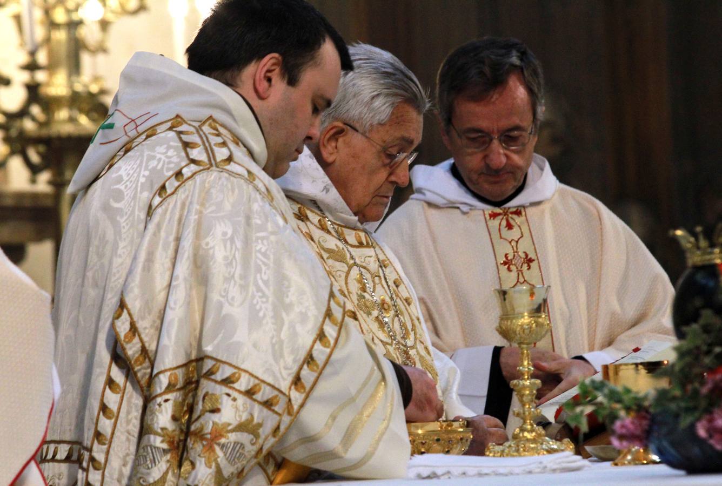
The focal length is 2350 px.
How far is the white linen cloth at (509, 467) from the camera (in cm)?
485.5
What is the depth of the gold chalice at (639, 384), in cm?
570.7
